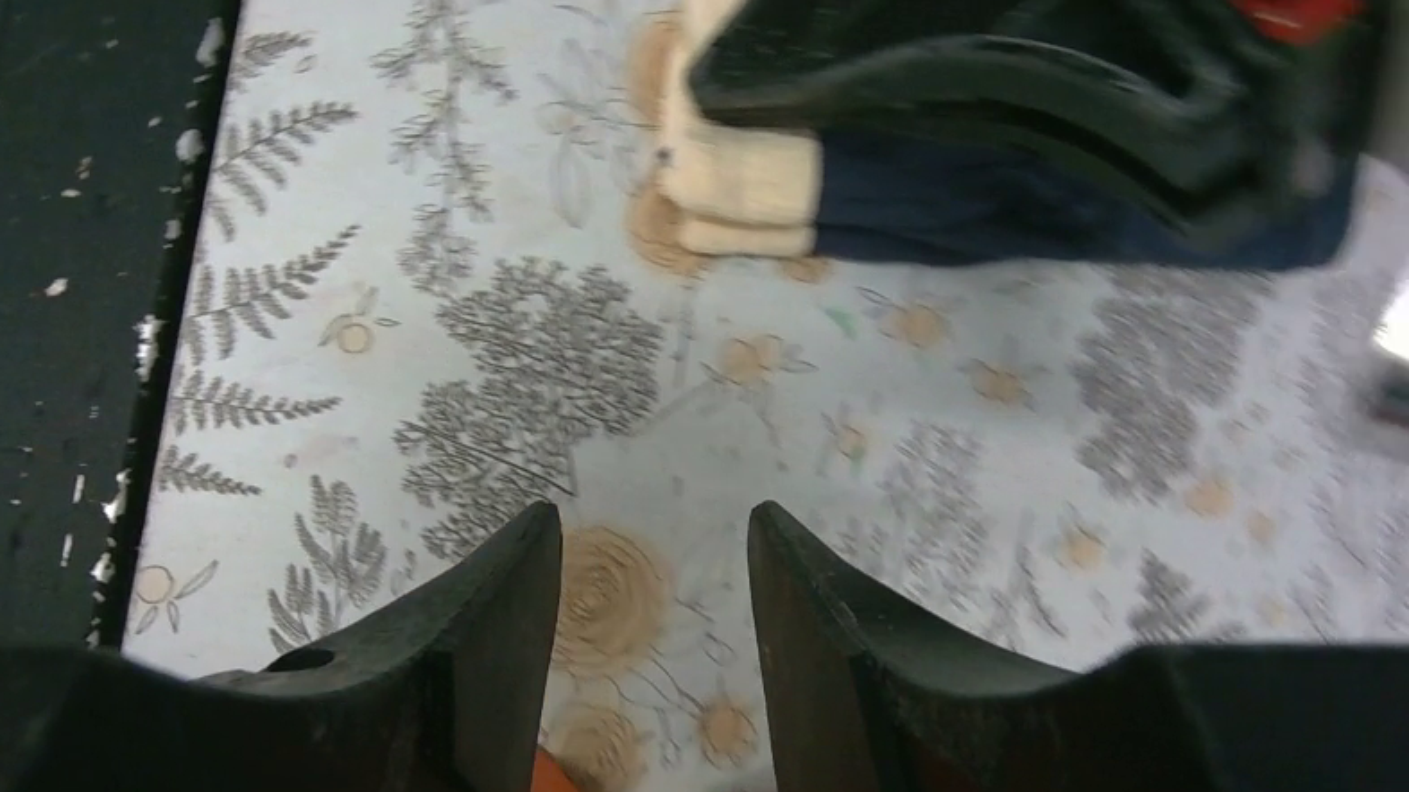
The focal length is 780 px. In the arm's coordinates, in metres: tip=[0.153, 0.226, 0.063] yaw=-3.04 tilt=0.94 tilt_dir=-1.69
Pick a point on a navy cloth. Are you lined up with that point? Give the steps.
Navy cloth: at (925, 201)
Where the gripper would land, going straight down: (589, 499)
Offset right in the picture ≈ 0.091 m
Offset up in the picture ≈ 0.081 m
Picture right, in the arm's axes = (cos(yaw), sin(yaw)) = (cos(-3.04), sin(-3.04)) = (-0.995, -0.101)
Picture up, in the arm's axes = (-sin(yaw), cos(yaw)) = (0.101, -0.995)
Move = offset right × picture right + offset up × picture up = 0.091 × (-0.995, -0.101) + 0.081 × (0.101, -0.995) = (-0.082, -0.090) m
New position = tip + move = (0.153, 0.226) + (-0.082, -0.090) = (0.071, 0.136) m
Length of the move = √((-0.082)² + (-0.090)²) = 0.122 m
Lined up (within 0.02 m)? 0.122 ≥ 0.02, so no
